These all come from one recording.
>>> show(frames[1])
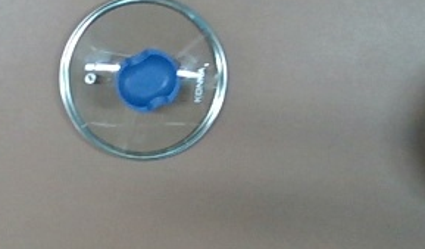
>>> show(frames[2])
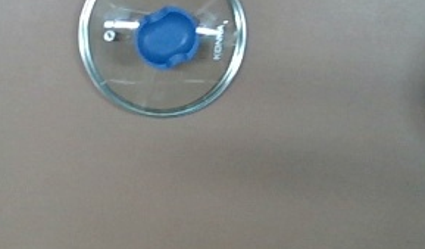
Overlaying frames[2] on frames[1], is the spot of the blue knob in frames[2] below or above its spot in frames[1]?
Above
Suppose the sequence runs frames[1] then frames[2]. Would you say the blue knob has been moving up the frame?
Yes
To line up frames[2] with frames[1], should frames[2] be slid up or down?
Down
